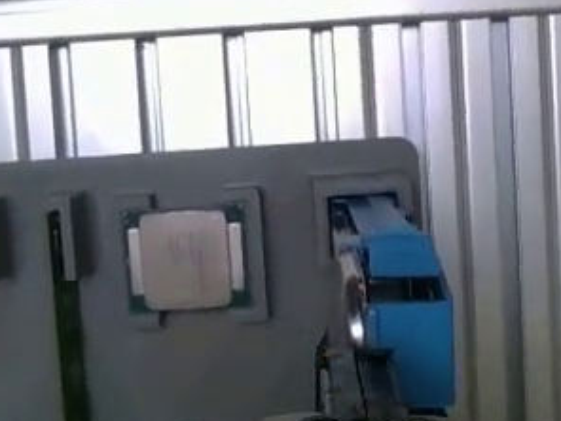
measured depth of the disk at pixel [400, 296]:
18.2 centimetres.
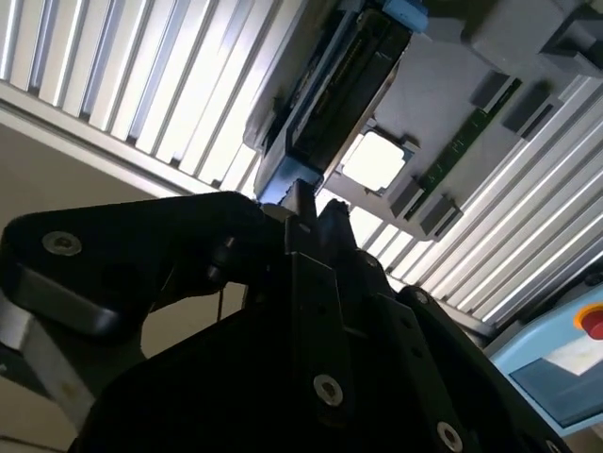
measured depth of the spot at [208, 63]:
28.8 centimetres.
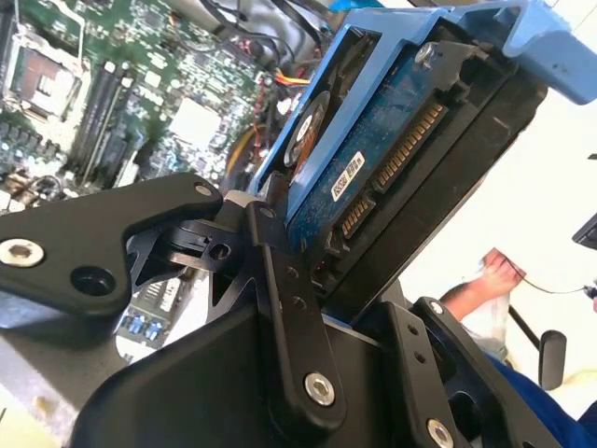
measured depth of the disk at pixel [392, 178]:
9.3 centimetres.
